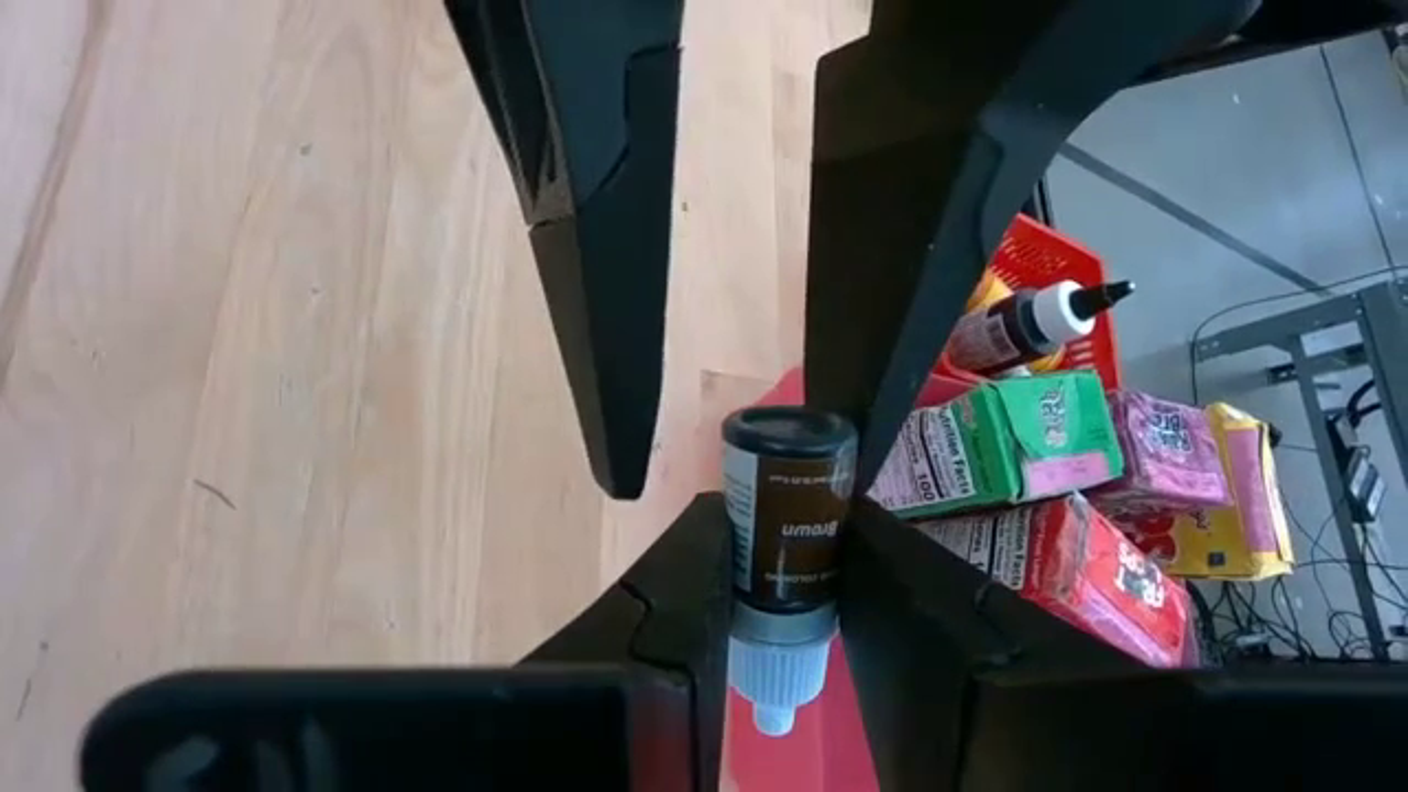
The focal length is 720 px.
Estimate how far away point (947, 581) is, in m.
0.075
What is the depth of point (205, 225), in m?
0.239
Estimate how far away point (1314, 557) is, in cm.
221.1
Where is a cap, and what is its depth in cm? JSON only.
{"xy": [779, 641], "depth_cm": 9.6}
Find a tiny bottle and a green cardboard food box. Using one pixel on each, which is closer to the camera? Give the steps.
Tiny bottle: pixel (1019, 331), depth: about 34.4 cm
Green cardboard food box: pixel (1015, 443), depth: about 24.4 cm
Compare the depths: 24.4 < 34.4
Closer: green cardboard food box
